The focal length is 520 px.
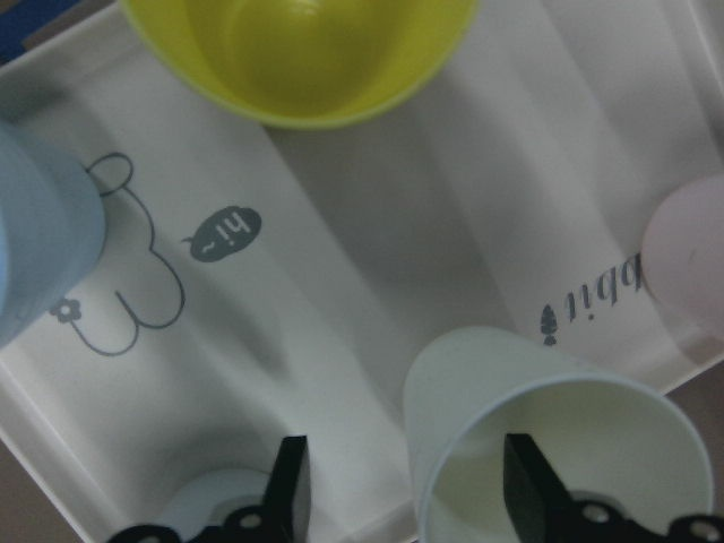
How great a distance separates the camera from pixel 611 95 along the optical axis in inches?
7.82

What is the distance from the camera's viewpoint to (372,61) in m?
0.175

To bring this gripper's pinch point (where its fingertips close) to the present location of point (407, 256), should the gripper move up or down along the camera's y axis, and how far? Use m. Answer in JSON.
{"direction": "up", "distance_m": 0.064}

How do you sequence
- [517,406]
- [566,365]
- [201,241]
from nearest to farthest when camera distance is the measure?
[566,365] < [201,241] < [517,406]

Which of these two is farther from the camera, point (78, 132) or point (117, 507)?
point (117, 507)

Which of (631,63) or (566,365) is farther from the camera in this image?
(631,63)

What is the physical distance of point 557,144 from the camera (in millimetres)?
199

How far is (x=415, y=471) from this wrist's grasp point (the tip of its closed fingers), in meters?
0.006

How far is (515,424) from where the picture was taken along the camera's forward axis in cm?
21.3

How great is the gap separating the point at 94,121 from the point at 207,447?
12.6cm

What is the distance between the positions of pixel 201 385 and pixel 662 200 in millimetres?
194

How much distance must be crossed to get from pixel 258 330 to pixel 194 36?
0.103 m

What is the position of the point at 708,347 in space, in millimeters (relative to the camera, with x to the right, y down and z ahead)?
(145, 33, 221)

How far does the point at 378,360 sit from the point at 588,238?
96 millimetres

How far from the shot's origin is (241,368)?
0.658 feet

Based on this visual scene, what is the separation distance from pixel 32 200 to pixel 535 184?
16.5 centimetres

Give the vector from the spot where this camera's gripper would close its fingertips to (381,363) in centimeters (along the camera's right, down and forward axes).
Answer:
(-0.6, -2.2, 4.7)

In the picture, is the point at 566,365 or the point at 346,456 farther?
the point at 346,456

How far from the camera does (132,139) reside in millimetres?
179

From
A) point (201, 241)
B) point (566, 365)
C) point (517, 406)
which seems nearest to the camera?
point (566, 365)

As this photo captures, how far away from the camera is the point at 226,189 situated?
0.187m

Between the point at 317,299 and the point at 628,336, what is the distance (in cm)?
12.9

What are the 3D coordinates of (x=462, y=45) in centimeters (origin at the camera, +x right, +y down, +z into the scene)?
(3.4, -8.1, 18.8)

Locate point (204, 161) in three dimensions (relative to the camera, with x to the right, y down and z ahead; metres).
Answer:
(-0.057, -0.038, 0.184)

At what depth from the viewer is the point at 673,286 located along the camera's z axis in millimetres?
192

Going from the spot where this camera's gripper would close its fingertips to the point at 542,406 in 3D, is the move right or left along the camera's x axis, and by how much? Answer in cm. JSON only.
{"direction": "right", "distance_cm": 5.7}

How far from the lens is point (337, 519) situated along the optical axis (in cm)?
21.7
